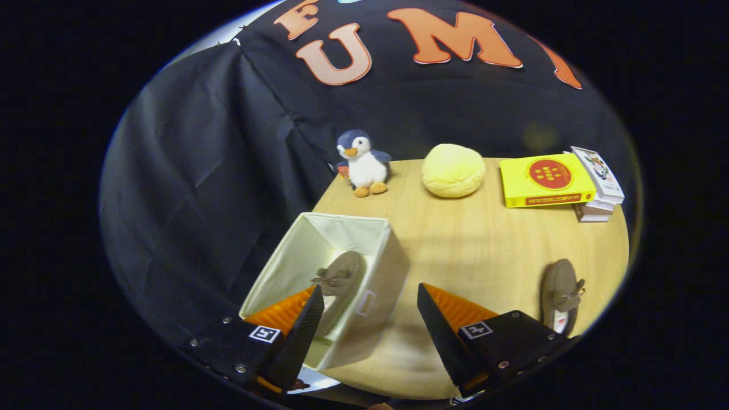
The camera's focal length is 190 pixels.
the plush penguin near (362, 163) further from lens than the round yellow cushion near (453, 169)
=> yes
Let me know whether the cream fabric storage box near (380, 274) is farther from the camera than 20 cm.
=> yes
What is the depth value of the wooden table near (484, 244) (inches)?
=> 13.5 in
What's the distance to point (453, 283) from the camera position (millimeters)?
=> 314 mm
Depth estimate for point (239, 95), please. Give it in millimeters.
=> 586 mm
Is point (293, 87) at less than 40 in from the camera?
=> yes
